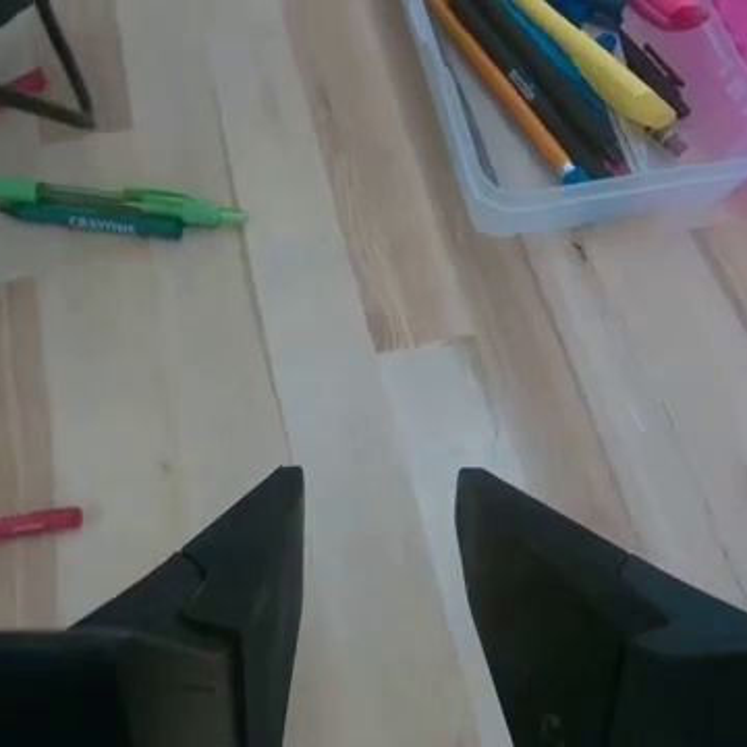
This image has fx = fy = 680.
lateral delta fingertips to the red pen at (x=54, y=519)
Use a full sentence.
The horizontal offset in the image from the tool tip to the red pen at (x=54, y=519) is 11.3 centimeters to the left.
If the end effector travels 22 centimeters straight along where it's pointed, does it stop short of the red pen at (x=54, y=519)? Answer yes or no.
No
